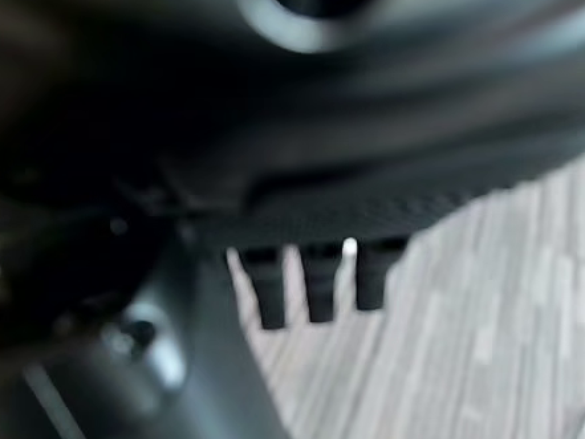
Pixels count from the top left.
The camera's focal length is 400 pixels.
From where the picture was taken, the spot at x=450, y=271 is about 73.8 cm away.
From the look of it, the spot at x=186, y=353 is 5.8 cm from the camera.
The camera sees the spot at x=462, y=24 at a depth of 4.6 cm.
The spot at x=352, y=202 is at a depth of 6.3 cm.
The straight-line distance between the spot at x=498, y=251 and the spot at x=467, y=200 is 81.4 cm.
Between the spot at x=467, y=200 and the spot at x=441, y=261, the object deeper in the scene is the spot at x=441, y=261.
